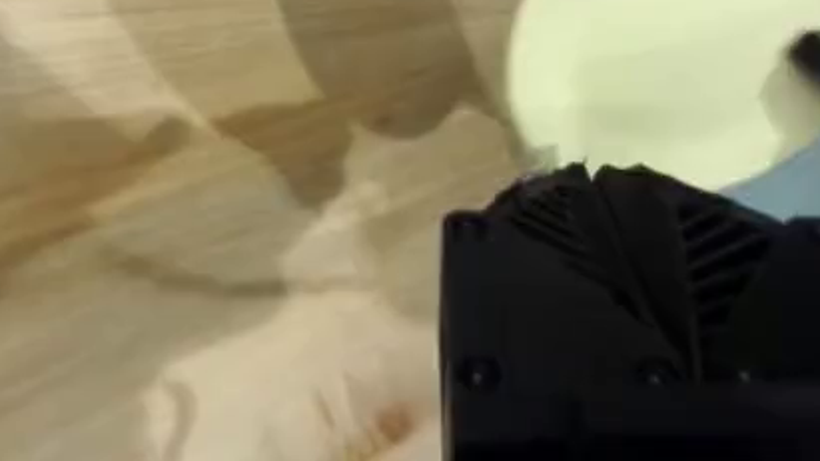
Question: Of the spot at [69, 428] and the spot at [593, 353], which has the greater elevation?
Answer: It's the spot at [593, 353].

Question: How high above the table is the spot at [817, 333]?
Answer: It's 19.8 cm up.

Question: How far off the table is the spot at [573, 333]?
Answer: Its height is 17.3 cm.

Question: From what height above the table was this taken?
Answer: The camera is at 23.2 cm.

